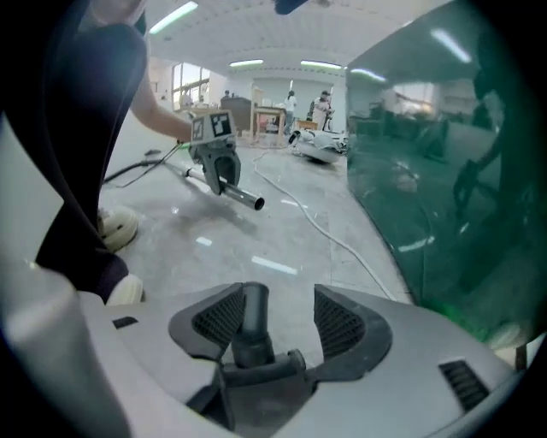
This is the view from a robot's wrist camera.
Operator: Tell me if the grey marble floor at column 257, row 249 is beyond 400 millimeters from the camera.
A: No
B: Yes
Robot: A
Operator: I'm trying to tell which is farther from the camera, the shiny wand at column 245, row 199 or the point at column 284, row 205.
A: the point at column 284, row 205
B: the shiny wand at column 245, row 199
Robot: A
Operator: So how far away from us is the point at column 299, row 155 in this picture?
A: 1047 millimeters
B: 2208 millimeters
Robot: A
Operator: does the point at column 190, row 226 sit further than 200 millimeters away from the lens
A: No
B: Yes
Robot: B
